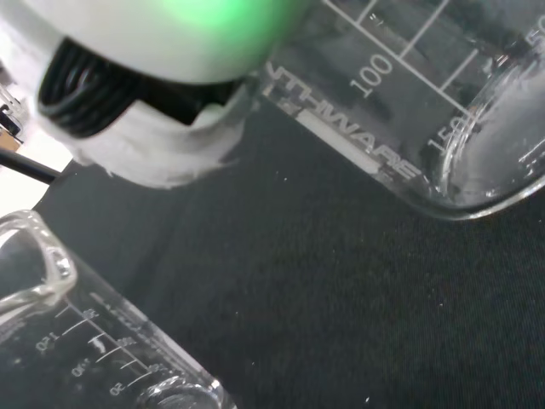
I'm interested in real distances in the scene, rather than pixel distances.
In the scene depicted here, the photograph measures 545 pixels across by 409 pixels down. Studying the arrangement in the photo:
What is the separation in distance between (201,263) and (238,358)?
0.261 ft

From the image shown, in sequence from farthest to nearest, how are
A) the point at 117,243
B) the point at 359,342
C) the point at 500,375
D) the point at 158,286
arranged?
the point at 117,243 > the point at 158,286 > the point at 359,342 > the point at 500,375

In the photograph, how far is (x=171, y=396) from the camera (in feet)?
0.630

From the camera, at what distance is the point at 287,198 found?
28.1 cm

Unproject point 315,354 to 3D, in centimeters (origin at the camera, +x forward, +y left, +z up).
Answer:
(19.0, -1.5, -5.4)

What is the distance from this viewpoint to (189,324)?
0.246m

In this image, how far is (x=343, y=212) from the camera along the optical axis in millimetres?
244

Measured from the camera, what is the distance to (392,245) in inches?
8.23

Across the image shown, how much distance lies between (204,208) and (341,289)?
5.61 inches

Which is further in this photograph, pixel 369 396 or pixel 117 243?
pixel 117 243

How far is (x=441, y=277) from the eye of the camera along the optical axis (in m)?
0.184

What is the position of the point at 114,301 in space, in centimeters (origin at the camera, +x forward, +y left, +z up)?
(17.0, 5.2, -3.1)

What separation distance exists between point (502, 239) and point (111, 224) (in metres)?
0.292

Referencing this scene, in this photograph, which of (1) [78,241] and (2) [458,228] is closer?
(2) [458,228]

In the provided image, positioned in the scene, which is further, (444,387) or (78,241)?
(78,241)

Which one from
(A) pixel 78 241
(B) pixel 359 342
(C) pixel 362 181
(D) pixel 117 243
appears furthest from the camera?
(A) pixel 78 241

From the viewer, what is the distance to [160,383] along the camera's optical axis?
193 mm

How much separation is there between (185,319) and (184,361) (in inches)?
2.58

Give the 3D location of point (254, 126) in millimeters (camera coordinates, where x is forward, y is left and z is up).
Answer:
(381, 15, 58)

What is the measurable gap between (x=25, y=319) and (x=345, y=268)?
12.0cm

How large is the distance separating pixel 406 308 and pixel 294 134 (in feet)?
0.579

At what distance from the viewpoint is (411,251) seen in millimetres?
201

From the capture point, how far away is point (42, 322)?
0.182m
